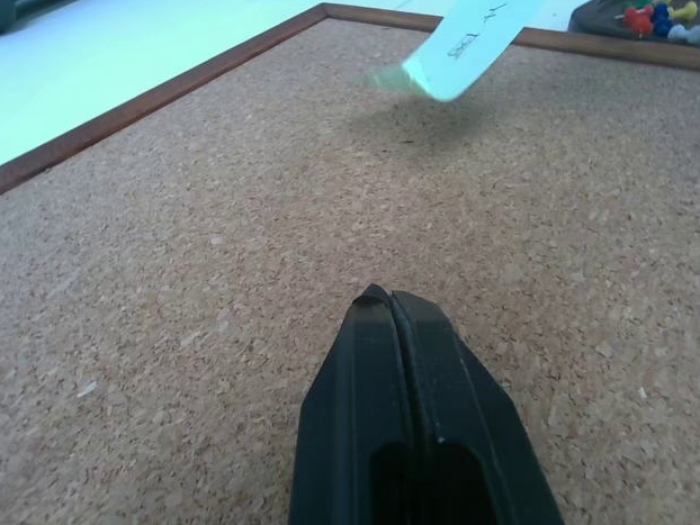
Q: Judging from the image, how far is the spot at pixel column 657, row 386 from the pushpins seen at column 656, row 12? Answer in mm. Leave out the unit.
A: 223
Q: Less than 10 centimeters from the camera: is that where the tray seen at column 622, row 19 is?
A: No
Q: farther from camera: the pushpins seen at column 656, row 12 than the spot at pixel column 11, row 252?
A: Yes
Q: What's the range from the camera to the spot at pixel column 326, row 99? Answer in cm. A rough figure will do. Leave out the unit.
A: 20
